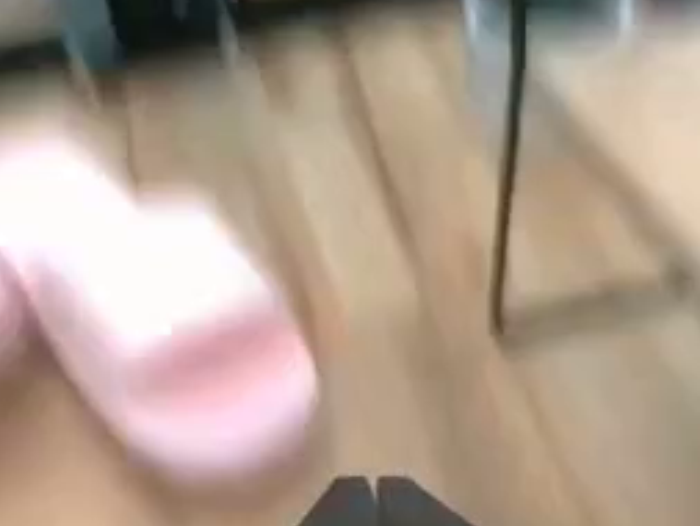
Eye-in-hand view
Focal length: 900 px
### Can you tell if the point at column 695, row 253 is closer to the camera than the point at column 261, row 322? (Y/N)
Y

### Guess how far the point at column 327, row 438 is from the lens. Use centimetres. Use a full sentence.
From the viewpoint of this photo, the point at column 327, row 438 is 39.4 cm away.

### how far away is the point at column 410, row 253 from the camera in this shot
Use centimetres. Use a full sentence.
From where the picture was taken, the point at column 410, row 253 is about 48.7 cm away.

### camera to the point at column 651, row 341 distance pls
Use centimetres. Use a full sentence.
In camera coordinates, the point at column 651, row 341 has a depth of 42.9 cm.

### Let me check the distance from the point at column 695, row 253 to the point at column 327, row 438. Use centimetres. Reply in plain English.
Straight-line distance, the point at column 695, row 253 to the point at column 327, row 438: 19.2 cm.

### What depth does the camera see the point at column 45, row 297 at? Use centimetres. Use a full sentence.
The depth of the point at column 45, row 297 is 38.6 cm.

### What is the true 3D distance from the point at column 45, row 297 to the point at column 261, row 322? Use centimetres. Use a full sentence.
The distance from the point at column 45, row 297 to the point at column 261, row 322 is 9.6 cm.

